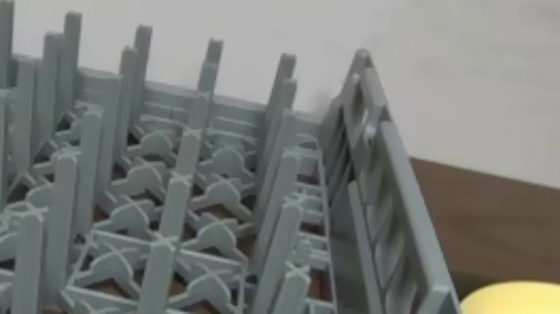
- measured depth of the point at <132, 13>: 58.2 cm.
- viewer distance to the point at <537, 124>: 62.4 cm.
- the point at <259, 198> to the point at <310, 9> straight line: 18.5 cm.
